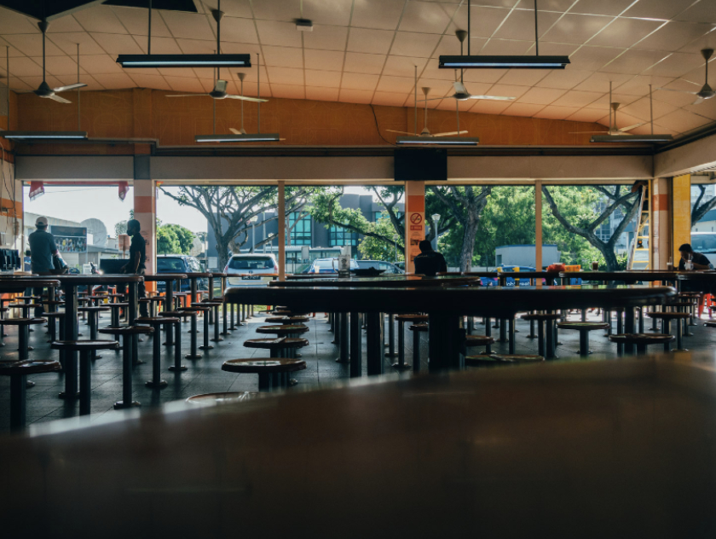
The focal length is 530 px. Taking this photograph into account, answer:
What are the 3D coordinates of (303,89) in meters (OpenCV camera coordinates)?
(-0.87, -2.90, 8.59)

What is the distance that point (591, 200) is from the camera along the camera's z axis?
13.0 m

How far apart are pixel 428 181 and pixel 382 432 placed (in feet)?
30.3

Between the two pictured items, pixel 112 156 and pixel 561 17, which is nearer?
pixel 561 17

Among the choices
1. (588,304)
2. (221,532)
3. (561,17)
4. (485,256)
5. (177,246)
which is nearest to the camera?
(221,532)

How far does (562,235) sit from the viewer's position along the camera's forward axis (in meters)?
12.2

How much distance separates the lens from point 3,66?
25.2 feet

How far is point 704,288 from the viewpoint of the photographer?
6805mm

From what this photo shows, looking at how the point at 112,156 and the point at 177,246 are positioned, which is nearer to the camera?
the point at 112,156

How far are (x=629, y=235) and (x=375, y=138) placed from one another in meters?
5.98

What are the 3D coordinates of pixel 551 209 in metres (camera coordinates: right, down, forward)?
(4.16, -1.29, 11.45)

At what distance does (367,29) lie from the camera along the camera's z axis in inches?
243

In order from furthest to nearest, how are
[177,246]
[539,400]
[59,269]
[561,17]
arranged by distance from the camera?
[177,246] → [59,269] → [561,17] → [539,400]

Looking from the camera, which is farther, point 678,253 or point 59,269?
point 678,253

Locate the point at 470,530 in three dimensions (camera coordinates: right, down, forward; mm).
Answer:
(63, 145, 297)

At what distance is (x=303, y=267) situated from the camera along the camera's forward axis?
1081cm

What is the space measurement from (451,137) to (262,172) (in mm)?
3379

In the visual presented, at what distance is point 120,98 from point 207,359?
245 inches

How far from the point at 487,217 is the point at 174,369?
8798 millimetres

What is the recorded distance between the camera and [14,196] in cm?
884

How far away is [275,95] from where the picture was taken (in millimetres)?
9039

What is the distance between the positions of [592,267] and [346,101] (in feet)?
17.3

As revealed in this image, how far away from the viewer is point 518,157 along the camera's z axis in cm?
941
